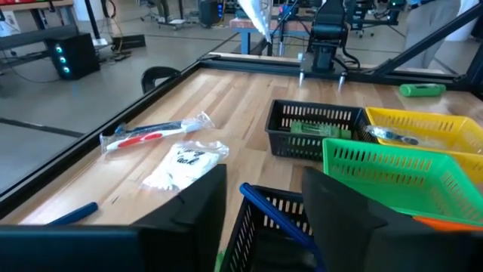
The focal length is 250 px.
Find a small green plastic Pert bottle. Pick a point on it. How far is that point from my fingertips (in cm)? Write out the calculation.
Where the fingertips would meet: at (265, 182), depth ~ 11.0 cm
Small green plastic Pert bottle: at (410, 90), depth ~ 56.1 cm
Ahead = object depth - fingertip depth = 56.1 - 11.0 = 45.1 cm
Right of the fingertips ~ 37.6 cm
Down from the fingertips ~ -13.2 cm
Straight-line distance = sqrt(ahead**2 + right**2 + down**2) = sqrt(45.1**2 + 37.6**2 + (-13.2)**2) = 60.2 cm
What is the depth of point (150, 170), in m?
0.356
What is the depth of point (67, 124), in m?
2.008
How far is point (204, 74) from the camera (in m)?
0.704
